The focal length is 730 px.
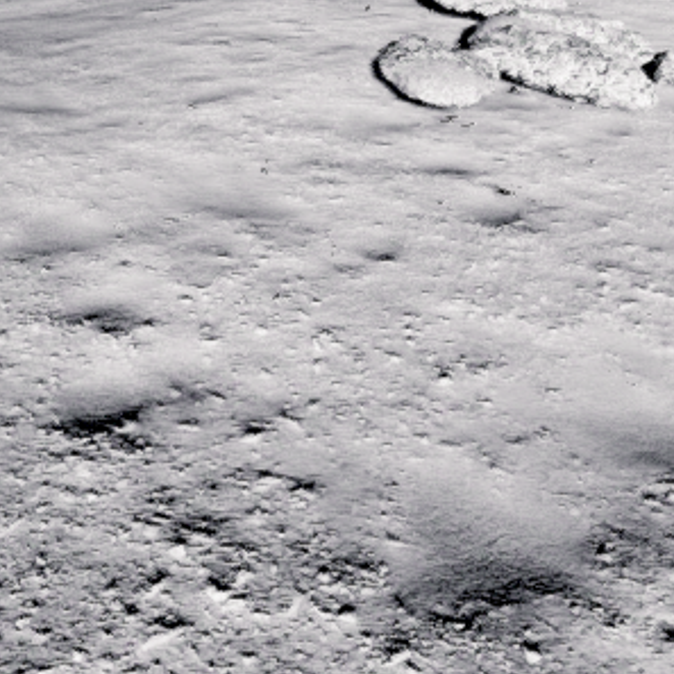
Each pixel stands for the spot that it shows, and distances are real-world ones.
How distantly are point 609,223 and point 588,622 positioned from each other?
14.2 ft

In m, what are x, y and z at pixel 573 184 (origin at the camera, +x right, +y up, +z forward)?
(2.29, 1.54, 7.48)

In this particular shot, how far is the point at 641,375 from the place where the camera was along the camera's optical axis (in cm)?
497

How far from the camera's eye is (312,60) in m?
10.2

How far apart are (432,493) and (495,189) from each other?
4.18 m

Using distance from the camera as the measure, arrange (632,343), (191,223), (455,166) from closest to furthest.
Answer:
(632,343), (191,223), (455,166)

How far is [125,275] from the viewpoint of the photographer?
5.44m

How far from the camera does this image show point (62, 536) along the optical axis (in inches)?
134

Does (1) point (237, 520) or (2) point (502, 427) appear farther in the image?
(2) point (502, 427)

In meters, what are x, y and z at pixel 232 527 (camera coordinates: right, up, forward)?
(-0.52, -0.90, 3.58)

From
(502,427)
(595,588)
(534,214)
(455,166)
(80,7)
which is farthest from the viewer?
(80,7)

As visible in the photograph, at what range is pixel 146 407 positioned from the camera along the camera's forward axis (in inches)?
168

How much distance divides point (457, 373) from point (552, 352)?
72cm

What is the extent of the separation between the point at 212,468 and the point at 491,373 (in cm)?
195

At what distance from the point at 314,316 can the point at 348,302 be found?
0.32m

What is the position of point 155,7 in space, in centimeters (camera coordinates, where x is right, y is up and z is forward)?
(-375, 683, 1405)

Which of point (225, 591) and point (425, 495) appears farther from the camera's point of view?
point (425, 495)

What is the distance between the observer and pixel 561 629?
10.9 feet

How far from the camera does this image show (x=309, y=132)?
8130 millimetres

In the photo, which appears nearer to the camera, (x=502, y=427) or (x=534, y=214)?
(x=502, y=427)

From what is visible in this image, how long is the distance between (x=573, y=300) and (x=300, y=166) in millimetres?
3100

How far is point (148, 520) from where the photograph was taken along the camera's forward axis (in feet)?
11.6

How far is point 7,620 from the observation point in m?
3.01
